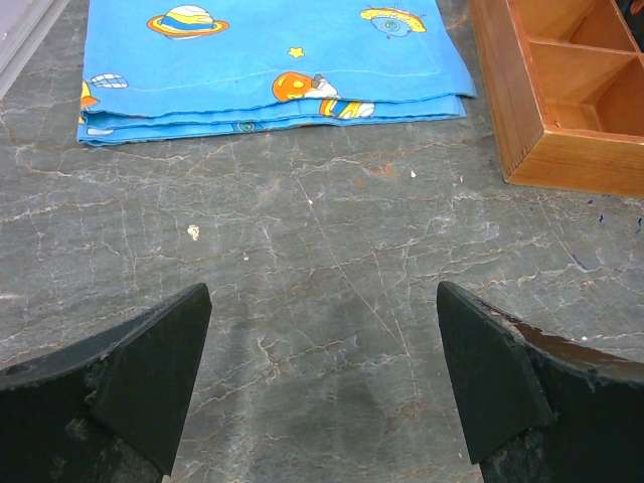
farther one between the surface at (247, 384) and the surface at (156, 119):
the surface at (156, 119)
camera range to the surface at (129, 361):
9 cm
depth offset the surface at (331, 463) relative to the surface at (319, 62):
-12 cm
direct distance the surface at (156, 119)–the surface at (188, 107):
2 cm
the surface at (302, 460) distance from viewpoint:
17 cm
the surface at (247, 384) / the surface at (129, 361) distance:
10 cm
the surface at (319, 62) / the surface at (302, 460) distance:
26 cm
